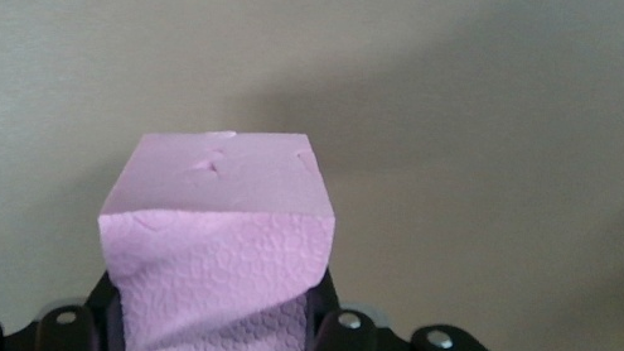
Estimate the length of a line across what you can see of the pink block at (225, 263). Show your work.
True span ≈ 5.7 cm
Opposite edges: (107, 266), (326, 262)
Span in pixels = sqrt((326 - 107)^2 + (266 - 262)^2) = 219 px
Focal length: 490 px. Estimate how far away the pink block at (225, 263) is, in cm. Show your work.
Depth = focal length * true span / span in pixels = 490 * 5.7 / 219 = 12.8 cm
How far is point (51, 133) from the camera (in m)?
0.259
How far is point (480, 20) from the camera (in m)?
0.264
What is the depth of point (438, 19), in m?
0.262
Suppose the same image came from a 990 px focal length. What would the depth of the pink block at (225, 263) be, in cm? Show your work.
Depth = focal length * true span / span in pixels = 990 * 5.7 / 219 = 25.8 cm
